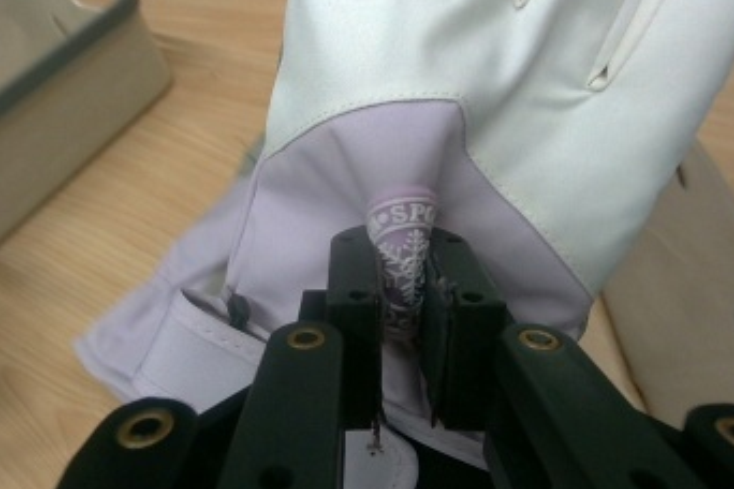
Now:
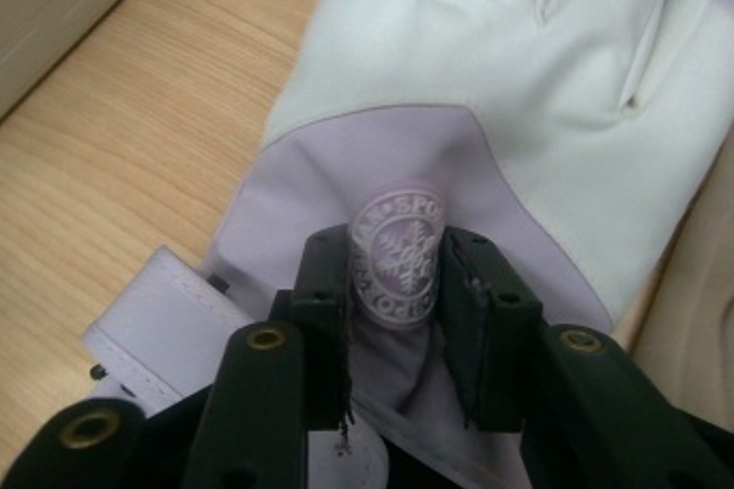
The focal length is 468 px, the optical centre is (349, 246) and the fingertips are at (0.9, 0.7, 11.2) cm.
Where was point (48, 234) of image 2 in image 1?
[74, 254]
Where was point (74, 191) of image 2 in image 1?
[89, 231]
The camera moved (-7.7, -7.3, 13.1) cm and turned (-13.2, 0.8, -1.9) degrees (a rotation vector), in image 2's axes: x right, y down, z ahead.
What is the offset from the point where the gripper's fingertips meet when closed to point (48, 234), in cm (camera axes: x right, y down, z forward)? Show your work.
Match in image 1: (74, 254)
Lens distortion: small
Corrected for the turn = (74, 254) rotated by (13.2, -0.8, 1.9) degrees = (60, 135)
Shift in y = 135 − 234 = -99 px
Pixels from centre = 135 − 246 = -111 px
Depth = (focal length × move down − pixels from centre × move ahead) ÷ shift = (468 × (-7.3) − (-111) × 13.1) ÷ (-99) = (-3416.4 − (-1454.1)) ÷ (-99) = -1962.3 ÷ (-99) = 19.8 cm
Right of the camera = (x − centre x) × depth ÷ focal length = (48 − 349) × 19.8 ÷ 468 = -12.7 cm
Down from the camera = (y − centre y) × depth ÷ focal length = (234 − 246) × 19.8 ÷ 468 = -0.5 cm
Offset = (right, down, depth) − fingertips = (-12.7, -0.5, 19.8) − (0.9, 0.7, 11.2) = (-13.6, -1.2, 8.6) cm
Between the fingers? no
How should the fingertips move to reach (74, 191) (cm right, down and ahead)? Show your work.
Match in image 1: (89, 231)
Lens distortion: small
Corrected for the turn = (89, 231) rotated by (13.2, -0.8, 1.9) degrees = (73, 110)
Shift in y = 110 − 191 = -81 px
Pixels from centre = 110 − 246 = -136 px
Depth = (focal length × move down − pixels from centre × move ahead) ÷ shift = (468 × (-7.3) − (-136) × 13.1) ÷ (-81) = (-3416.4 − (-1781.6)) ÷ (-81) = -1634.8 ÷ (-81) = 20.2 cm
Right of the camera = (x − centre x) × depth ÷ focal length = (74 − 349) × 20.2 ÷ 468 = -11.9 cm
Down from the camera = (y − centre y) × depth ÷ focal length = (191 − 246) × 20.2 ÷ 468 = -2.4 cm
Offset = (right, down, depth) − fingertips = (-11.9, -2.4, 20.2) − (0.9, 0.7, 11.2) = (-12.8, -3.1, 9.0) cm
Between the fingers? no
